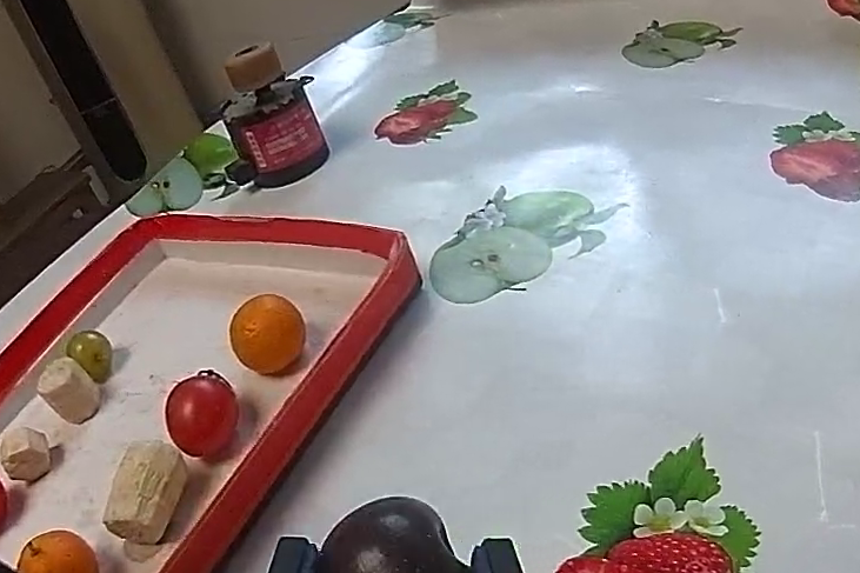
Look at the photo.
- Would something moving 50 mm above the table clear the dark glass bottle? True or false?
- false
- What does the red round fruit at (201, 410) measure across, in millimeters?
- 31 mm
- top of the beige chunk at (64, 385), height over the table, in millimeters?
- 29 mm
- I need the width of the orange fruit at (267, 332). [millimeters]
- 33 mm
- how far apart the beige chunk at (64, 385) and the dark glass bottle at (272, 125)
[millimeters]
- 214 mm
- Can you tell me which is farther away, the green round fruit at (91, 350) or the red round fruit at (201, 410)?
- the green round fruit
